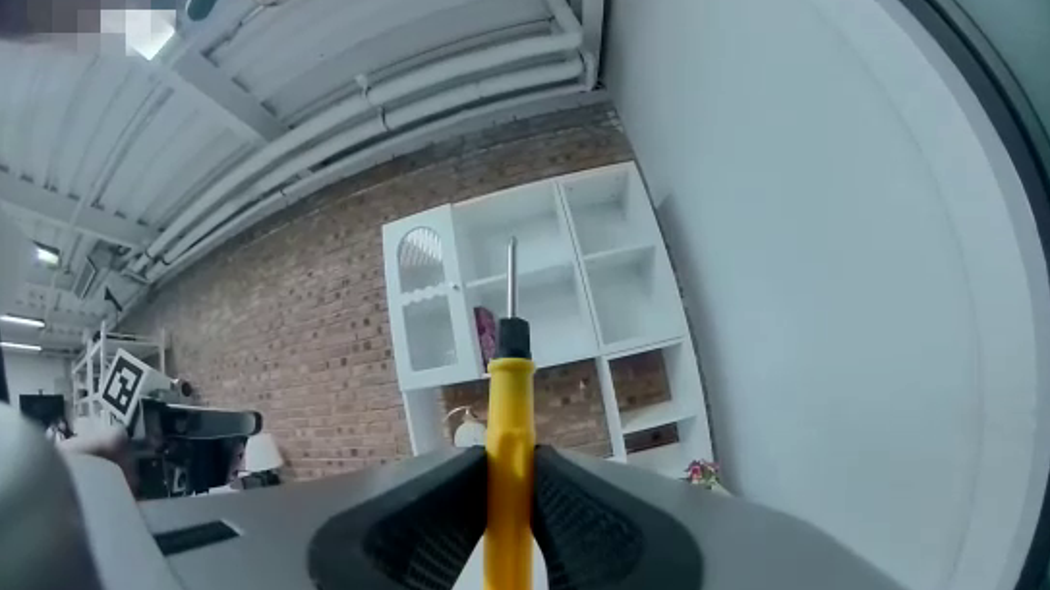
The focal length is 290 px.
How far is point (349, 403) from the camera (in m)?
1.362
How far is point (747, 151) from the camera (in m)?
0.598
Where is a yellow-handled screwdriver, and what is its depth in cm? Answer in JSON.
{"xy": [511, 405], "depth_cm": 11.0}
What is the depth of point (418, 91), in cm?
120.1
